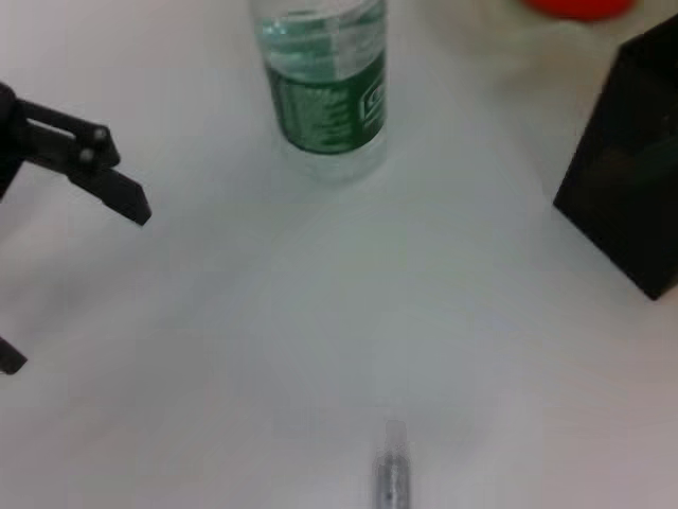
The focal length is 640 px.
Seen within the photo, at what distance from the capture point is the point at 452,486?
0.907ft

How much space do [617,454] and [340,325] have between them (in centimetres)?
13.5

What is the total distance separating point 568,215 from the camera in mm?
335

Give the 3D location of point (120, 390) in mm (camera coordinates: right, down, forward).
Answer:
(-106, 63, 304)

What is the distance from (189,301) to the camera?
324mm

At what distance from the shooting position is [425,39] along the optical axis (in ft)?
1.336

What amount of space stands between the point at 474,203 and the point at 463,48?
0.115m

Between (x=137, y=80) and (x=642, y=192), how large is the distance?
0.977 ft

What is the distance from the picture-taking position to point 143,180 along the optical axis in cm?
36.4

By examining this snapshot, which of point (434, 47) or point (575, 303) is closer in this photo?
point (575, 303)

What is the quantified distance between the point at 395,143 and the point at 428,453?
0.570 ft

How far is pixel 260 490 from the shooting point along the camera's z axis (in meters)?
0.279

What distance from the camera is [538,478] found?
0.906 ft

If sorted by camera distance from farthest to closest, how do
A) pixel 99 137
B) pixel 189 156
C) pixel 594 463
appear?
pixel 189 156 → pixel 594 463 → pixel 99 137

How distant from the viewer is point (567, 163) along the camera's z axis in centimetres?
35.5

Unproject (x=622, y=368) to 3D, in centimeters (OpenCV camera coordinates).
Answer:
(12.7, 5.2, 29.7)

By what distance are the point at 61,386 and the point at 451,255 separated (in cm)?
20.0

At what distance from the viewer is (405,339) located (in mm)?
309

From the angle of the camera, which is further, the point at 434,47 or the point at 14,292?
the point at 434,47

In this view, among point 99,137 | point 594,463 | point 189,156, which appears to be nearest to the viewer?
point 99,137

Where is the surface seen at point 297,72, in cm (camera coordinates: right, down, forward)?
(-2.2, -8.2, 28.6)

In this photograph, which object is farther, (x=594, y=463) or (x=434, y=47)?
(x=434, y=47)

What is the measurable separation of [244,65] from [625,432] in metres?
0.297
